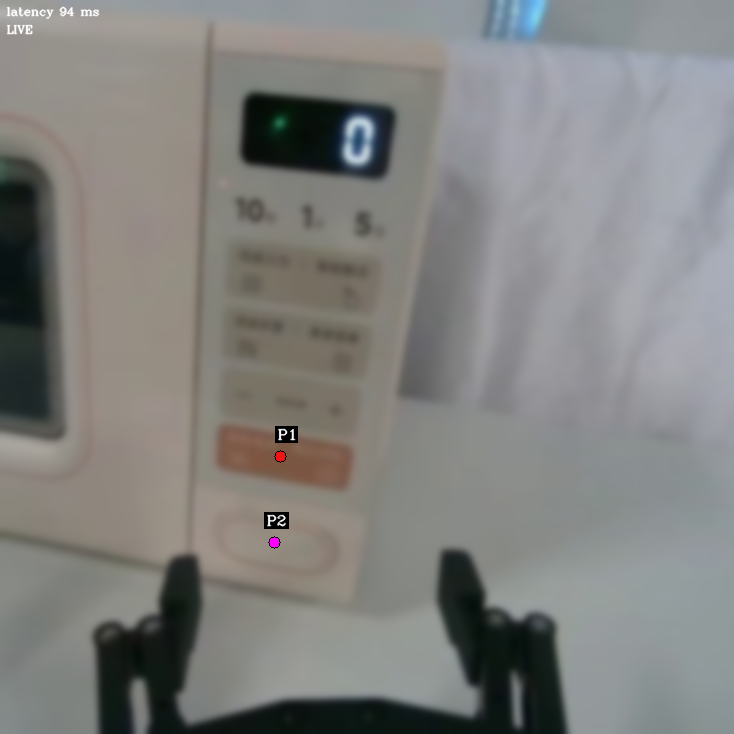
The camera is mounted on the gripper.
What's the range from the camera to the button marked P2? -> 28.0 cm
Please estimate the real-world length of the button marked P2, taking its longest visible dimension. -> 5.8 cm
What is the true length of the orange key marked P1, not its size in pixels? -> 5.9 cm
